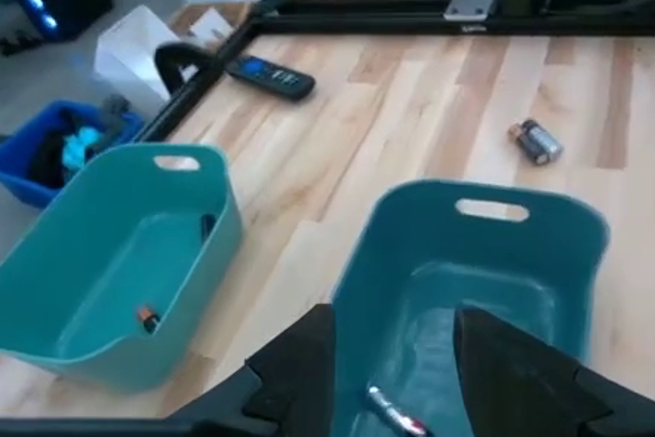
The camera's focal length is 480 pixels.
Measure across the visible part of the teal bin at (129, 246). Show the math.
Actual size ~ 15.7 cm
Edge pixels: (40, 219), (207, 303)
Size in the image = sqrt((207 - 40)**2 + (303 - 219)**2) = 187 px
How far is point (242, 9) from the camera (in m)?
2.26
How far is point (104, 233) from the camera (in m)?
0.44
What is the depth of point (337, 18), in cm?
65.4
